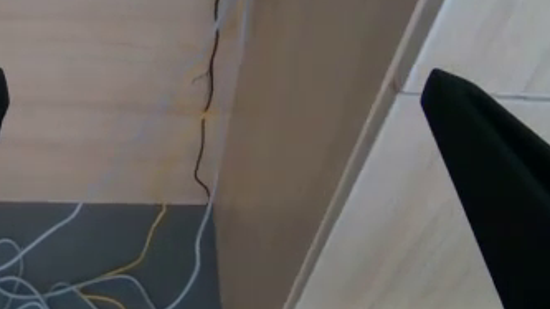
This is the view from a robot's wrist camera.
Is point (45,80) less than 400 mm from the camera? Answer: nope
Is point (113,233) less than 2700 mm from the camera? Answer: yep
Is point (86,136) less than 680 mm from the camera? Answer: nope
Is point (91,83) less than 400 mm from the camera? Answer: nope
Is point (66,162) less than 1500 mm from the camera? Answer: yep
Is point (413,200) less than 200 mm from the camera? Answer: nope
